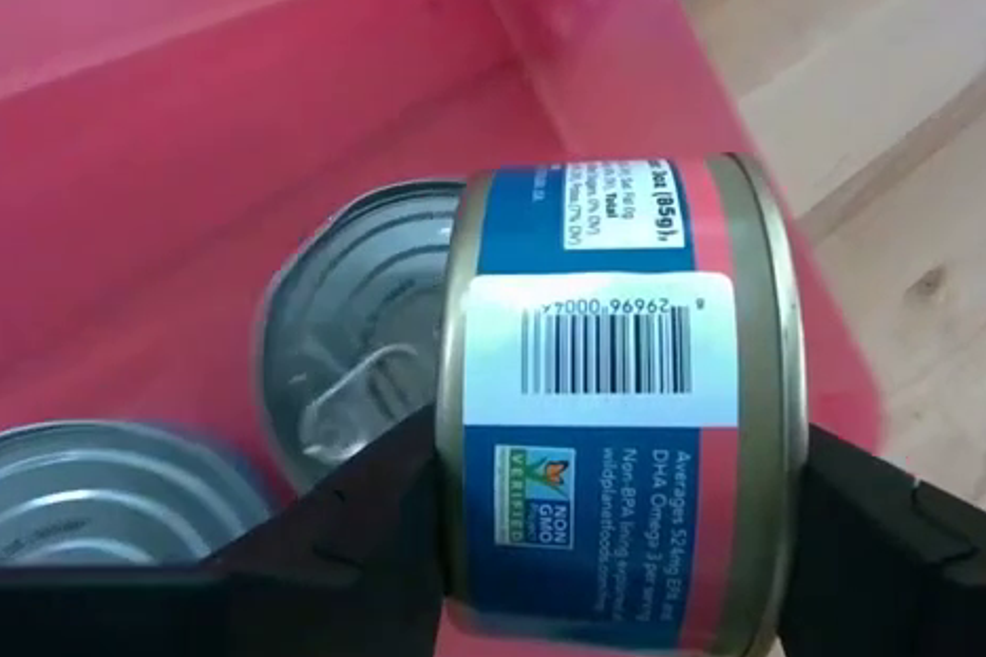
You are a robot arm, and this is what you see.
**Question:** Say whether the small tin can at (x=349, y=330) appears up or down from the pink bin at (x=150, y=81) in the image.
**Answer:** down

**Question:** Which horizontal direction in the frame leads the small tin can at (x=349, y=330) to the pink bin at (x=150, y=81)?
**Answer:** left

